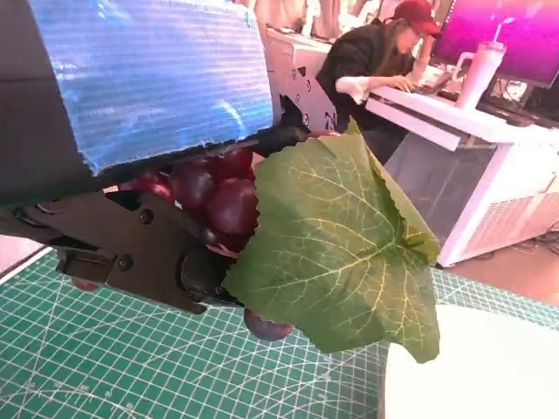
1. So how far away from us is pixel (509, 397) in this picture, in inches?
Pixel (509, 397) sits about 10.9 in away.
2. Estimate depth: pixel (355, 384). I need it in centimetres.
25.6 cm from the camera.
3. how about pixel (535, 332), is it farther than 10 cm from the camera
yes
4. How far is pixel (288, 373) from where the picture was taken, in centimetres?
25.3 cm from the camera.
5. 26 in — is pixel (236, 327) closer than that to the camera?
yes
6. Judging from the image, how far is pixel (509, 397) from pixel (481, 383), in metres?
Around 0.026 m.
